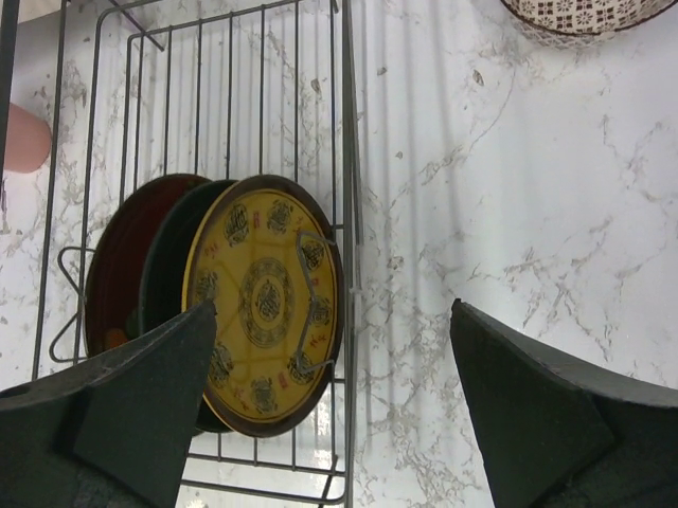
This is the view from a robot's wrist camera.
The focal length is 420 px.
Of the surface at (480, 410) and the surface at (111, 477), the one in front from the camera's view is the surface at (111, 477).
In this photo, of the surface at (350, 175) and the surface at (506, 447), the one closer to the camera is the surface at (506, 447).
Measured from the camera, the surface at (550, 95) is 11.5 in away.
